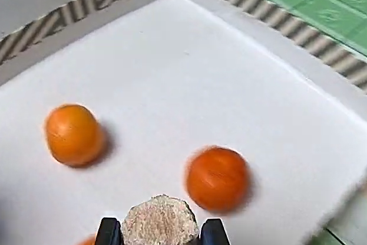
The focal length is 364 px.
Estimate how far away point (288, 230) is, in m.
0.17
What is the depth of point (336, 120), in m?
0.21
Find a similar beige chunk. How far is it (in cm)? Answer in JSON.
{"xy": [162, 243], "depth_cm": 11.1}
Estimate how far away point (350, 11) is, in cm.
28.9
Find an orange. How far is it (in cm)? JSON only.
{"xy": [218, 180], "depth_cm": 16.9}
